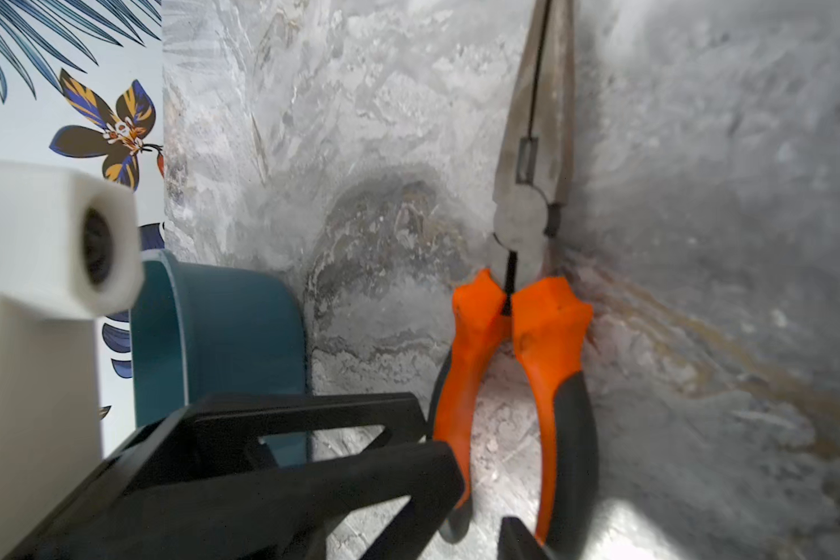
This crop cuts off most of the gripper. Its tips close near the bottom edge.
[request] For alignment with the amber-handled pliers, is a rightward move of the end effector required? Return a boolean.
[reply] True
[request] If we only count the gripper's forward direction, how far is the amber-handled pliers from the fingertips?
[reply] Still 2.8 cm.
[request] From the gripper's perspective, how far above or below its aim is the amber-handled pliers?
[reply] Jog 4.8 cm up.
